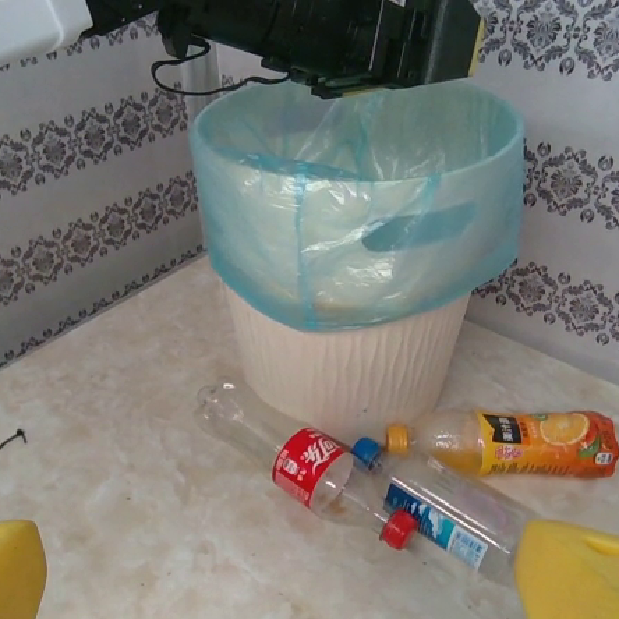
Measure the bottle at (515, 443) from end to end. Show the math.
Physical span ~ 20.4 cm
Opposite edges: (386, 442), (618, 445)
Apparent span = sqrt((618 - 386)**2 + (445 - 442)**2) = 232 px
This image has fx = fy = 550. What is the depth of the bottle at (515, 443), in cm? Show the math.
Depth = focal length * physical span / apparent span = 550 * 20.4 / 232 = 48.4 cm
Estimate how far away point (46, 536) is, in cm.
49.5
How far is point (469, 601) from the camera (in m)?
0.438
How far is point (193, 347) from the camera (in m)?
0.690
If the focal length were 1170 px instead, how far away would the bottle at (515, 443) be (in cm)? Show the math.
Depth = focal length * physical span / apparent span = 1170 * 20.4 / 232 = 102.9 cm
